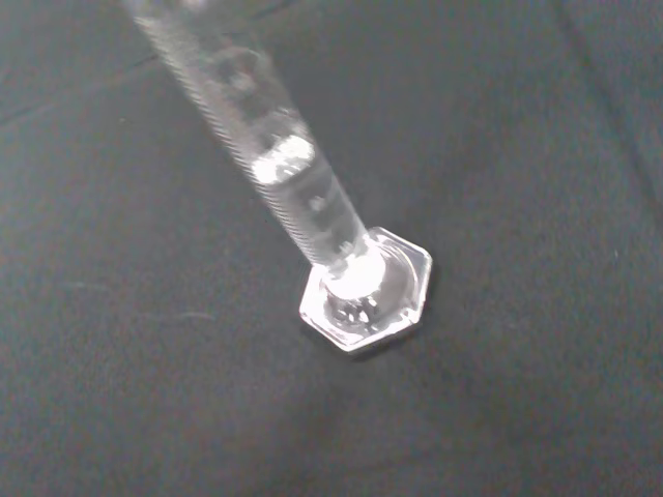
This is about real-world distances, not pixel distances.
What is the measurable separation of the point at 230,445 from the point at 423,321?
9.6 cm

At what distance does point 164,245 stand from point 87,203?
0.292 feet

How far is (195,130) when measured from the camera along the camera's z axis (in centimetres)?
41.6

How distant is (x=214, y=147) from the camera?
1.299ft

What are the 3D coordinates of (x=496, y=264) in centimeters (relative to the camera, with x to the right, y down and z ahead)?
(6.8, 0.6, 26.7)

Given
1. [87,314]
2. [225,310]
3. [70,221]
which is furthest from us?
[70,221]

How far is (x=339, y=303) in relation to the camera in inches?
10.79

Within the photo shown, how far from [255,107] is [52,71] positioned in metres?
0.437

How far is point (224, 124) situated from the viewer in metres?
0.199

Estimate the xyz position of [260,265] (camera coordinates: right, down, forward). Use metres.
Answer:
(-0.037, 0.008, 0.321)

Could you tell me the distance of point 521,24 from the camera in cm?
35.4

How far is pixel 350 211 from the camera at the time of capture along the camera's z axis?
0.800 ft

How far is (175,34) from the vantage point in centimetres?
17.1

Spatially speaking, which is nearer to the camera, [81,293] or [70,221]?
[81,293]

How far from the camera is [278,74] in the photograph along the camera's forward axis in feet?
1.370

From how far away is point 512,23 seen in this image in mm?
358

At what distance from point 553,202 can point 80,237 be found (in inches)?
11.05

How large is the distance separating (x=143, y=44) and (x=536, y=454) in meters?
0.445

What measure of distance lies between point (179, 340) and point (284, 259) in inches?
2.55

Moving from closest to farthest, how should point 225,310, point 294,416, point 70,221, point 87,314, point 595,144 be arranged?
point 294,416 < point 595,144 < point 225,310 < point 87,314 < point 70,221

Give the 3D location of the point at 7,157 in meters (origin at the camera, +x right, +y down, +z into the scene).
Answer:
(-0.253, -0.071, 0.495)

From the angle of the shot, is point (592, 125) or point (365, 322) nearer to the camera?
point (365, 322)

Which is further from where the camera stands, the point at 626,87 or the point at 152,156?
the point at 152,156
